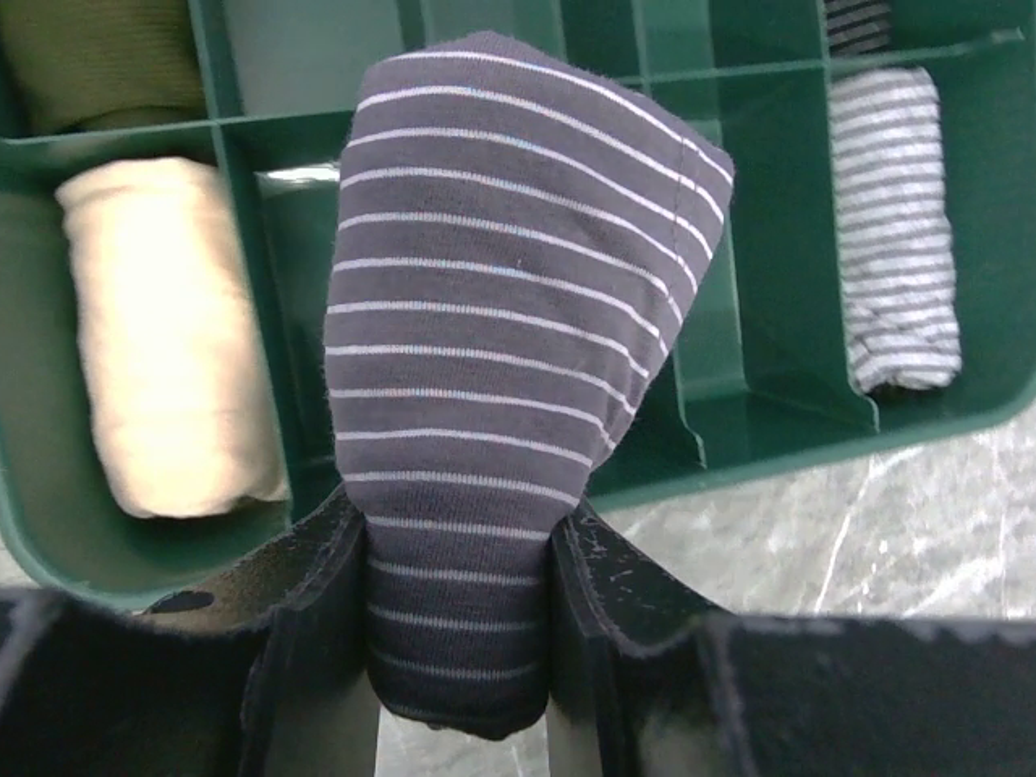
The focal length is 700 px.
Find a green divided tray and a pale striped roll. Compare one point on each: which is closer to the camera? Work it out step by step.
Green divided tray: pixel (753, 411), depth ≈ 25.4 cm
Pale striped roll: pixel (887, 109), depth ≈ 22.6 cm
Comparison: 22.6 < 25.4
Closer to the camera: pale striped roll
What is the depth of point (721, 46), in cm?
25.9
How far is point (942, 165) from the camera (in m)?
0.233
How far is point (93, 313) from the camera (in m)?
0.198
